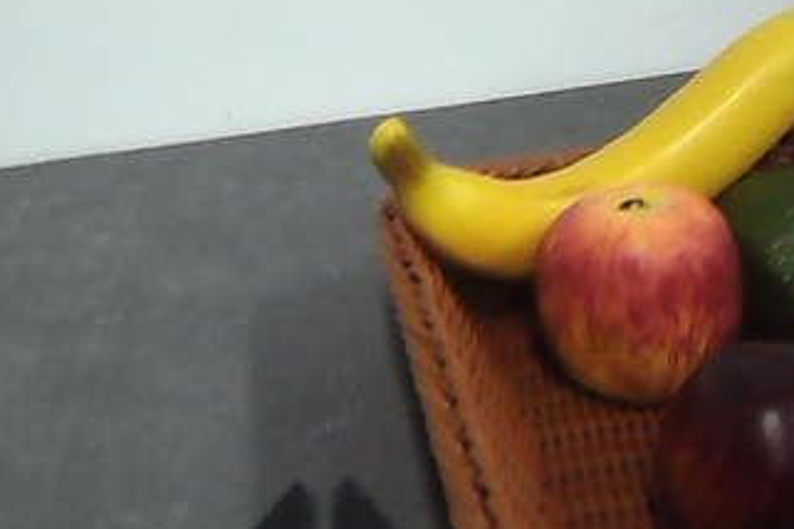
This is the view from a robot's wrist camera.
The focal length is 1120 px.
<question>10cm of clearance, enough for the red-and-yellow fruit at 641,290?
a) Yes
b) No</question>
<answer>a)</answer>
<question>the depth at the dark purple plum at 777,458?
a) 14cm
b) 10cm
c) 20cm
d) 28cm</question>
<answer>d)</answer>
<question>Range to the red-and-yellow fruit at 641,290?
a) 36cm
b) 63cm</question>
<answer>a)</answer>
